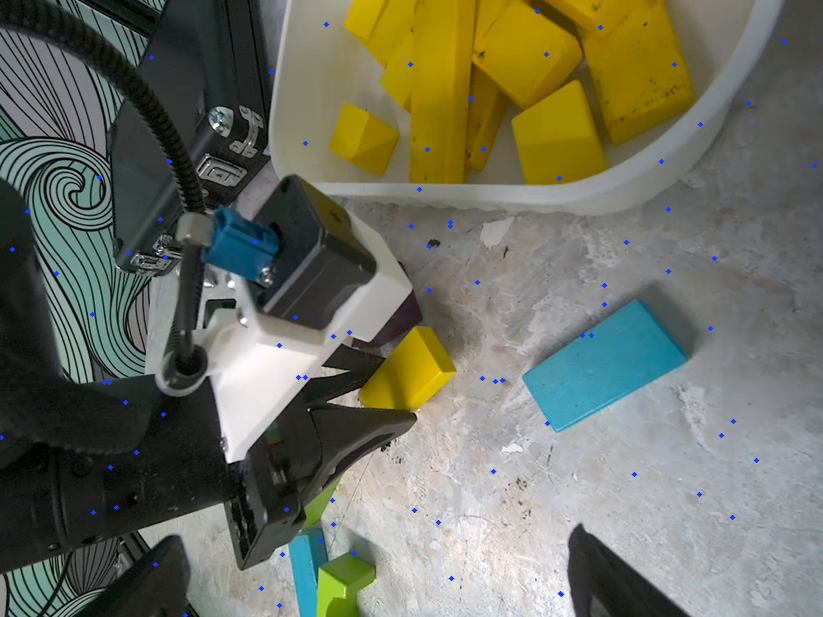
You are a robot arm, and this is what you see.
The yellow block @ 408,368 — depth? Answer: The estimated depth of the yellow block @ 408,368 from the camera is 8.3 in.
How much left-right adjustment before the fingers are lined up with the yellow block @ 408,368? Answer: The left/right gap between the gripper fingers and the yellow block @ 408,368 measures 0.8 in to the right.
